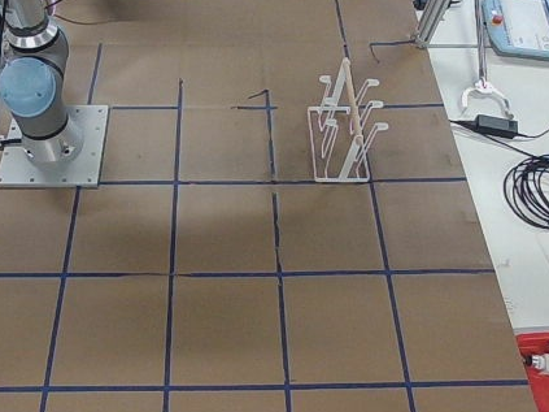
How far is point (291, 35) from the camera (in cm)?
143.8
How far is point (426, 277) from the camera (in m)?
1.05
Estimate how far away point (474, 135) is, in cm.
134.1
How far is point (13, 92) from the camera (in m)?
1.02
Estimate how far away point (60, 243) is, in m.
1.10
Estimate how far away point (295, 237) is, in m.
1.11
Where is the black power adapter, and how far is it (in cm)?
(505, 126), 133.0 cm
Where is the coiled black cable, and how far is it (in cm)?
(547, 191), 123.2 cm
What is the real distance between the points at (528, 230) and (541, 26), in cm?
75.5
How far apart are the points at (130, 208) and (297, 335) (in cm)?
48.5
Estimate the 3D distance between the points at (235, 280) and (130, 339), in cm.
25.6
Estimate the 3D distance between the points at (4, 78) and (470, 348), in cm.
112.8
